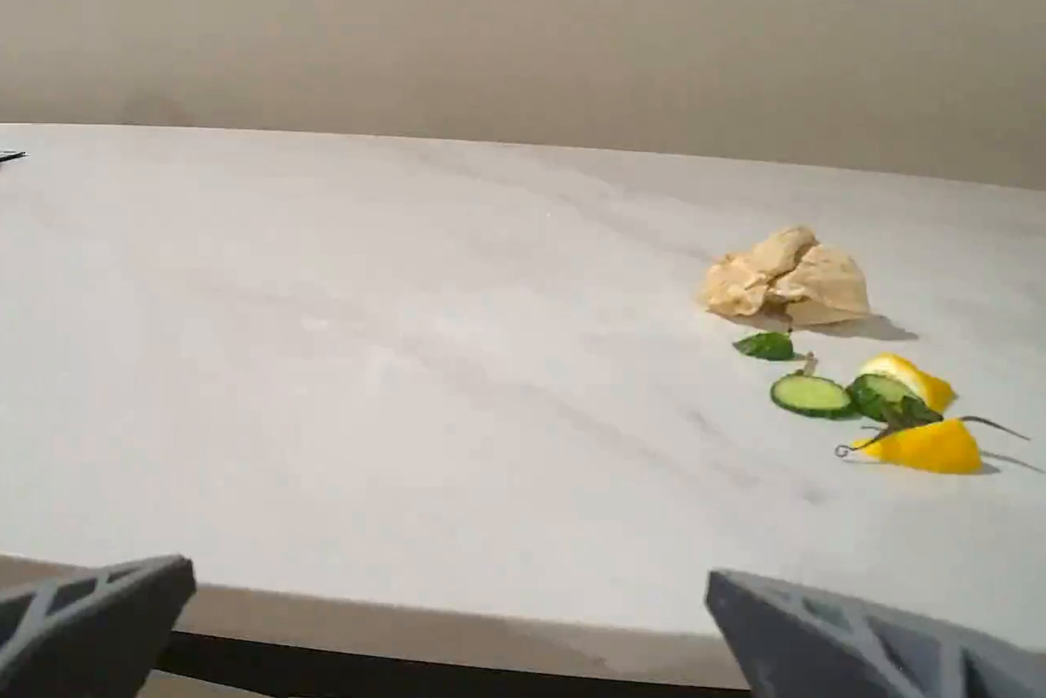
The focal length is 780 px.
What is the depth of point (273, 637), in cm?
16.2
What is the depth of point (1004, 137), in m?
1.089
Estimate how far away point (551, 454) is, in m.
0.224
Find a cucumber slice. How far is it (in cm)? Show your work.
Pixel: (802, 393)
Opposite edges: (773, 383), (849, 408)
Size in the image = sqrt((849 - 773)^2 + (408 - 383)^2) = 80 px
Physical size ≈ 2.6 cm
Distance = focal length * physical size / size in the image = 780 * 2.6 / 80 = 25.4 cm
